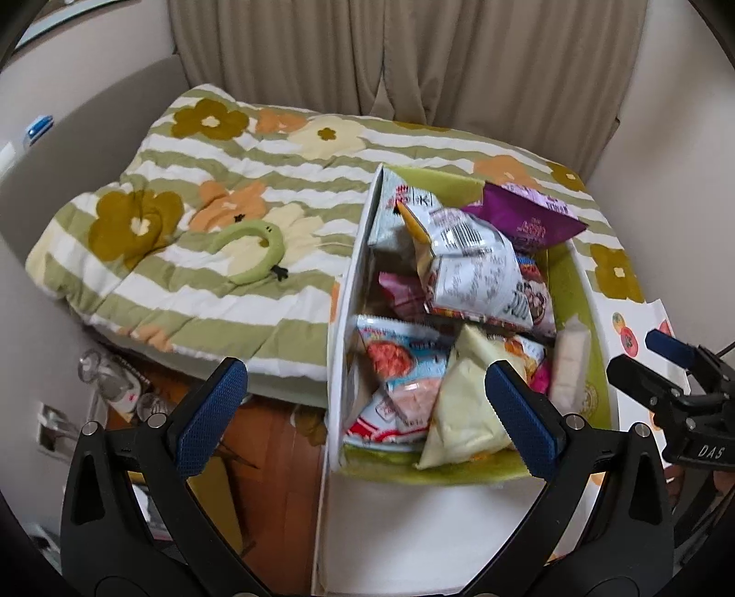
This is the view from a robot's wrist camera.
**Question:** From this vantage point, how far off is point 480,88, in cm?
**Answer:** Approximately 96 centimeters.

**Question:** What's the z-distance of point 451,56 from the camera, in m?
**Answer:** Point 451,56 sits about 0.88 meters away.

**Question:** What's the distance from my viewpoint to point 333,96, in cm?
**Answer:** Somewhere near 112 centimeters.

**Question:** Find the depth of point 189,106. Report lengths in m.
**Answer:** 0.77 meters from the camera.

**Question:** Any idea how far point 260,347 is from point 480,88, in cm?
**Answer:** 129 centimeters

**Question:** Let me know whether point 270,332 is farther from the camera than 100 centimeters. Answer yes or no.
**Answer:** No.

